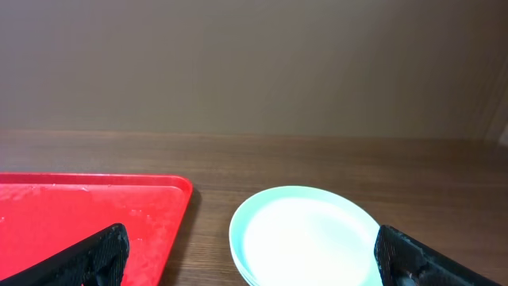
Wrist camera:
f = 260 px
left or right of the gripper, the wet red tray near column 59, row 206?
left
Forward distance along the tool axis, fingertips to the wet red tray (centimetres)? Just the number.
23.3
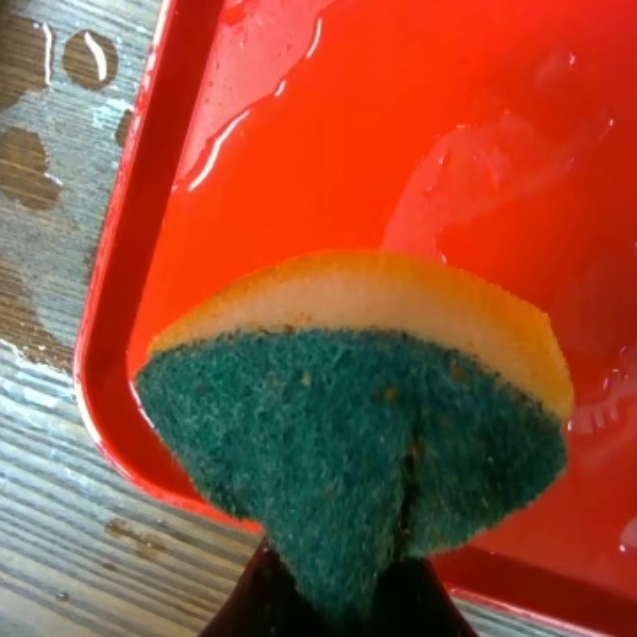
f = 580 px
left or right of the gripper, the wet red tray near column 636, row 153?
right
Forward distance along the tool axis, fingertips to the wet red tray (centimetres)? Just the number.
12.7
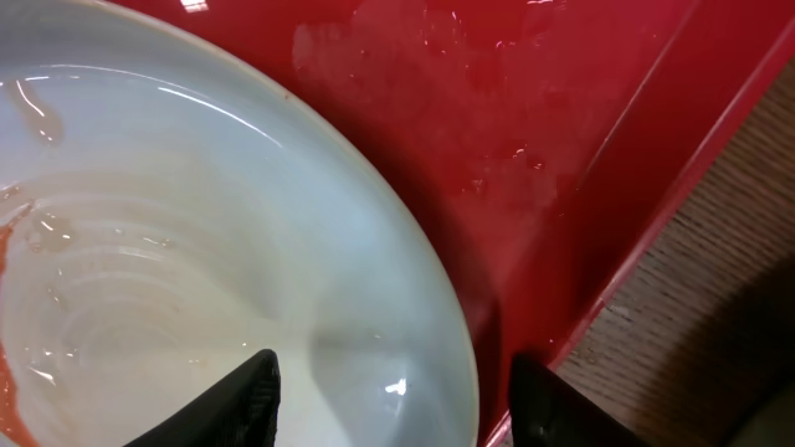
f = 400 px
left or right of the gripper, the wet red tray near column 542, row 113?
right
Forward distance along the tool axis, fingertips to the wet red tray (centimetres)? Just the number.
2.3
